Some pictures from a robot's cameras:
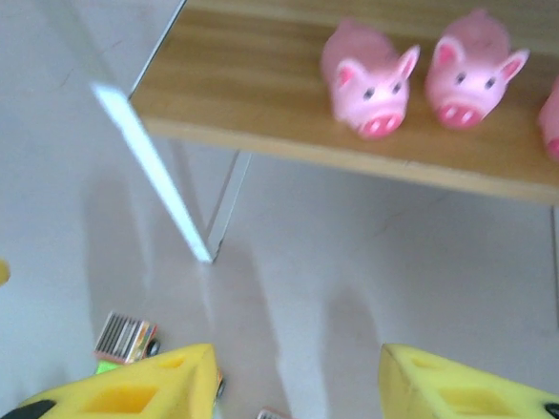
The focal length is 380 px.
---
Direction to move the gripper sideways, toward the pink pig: right.
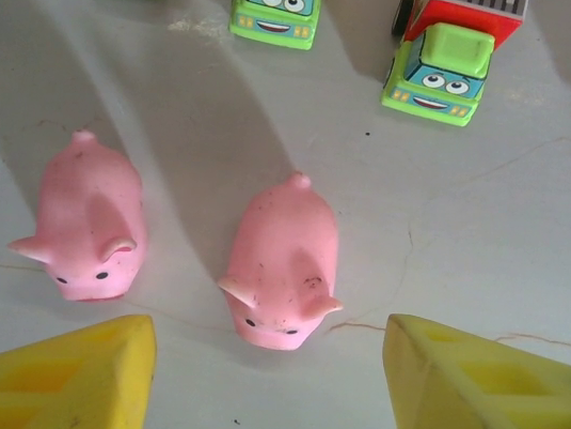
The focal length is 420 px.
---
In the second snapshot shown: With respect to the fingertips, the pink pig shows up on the left side of the frame.
